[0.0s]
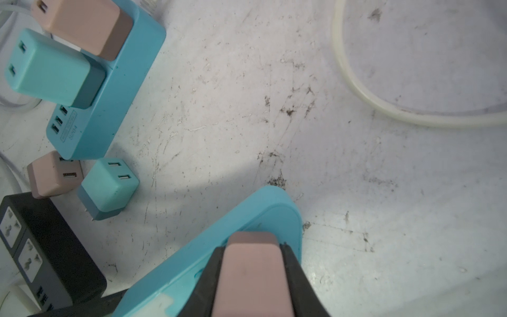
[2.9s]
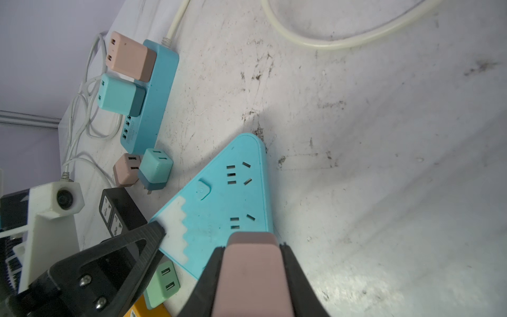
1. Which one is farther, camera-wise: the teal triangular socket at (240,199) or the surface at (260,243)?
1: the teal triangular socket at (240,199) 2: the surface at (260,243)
1
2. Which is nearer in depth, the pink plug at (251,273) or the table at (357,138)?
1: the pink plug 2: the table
1
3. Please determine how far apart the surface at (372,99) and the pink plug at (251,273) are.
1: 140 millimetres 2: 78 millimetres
1
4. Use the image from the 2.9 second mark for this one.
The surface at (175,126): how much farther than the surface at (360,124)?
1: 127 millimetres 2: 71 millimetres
1
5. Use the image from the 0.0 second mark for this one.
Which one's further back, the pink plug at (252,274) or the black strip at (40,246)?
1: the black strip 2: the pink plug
1
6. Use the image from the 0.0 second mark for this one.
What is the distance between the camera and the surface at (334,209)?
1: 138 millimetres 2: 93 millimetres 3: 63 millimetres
1
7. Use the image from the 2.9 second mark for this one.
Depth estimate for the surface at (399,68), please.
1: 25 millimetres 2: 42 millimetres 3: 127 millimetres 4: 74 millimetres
3
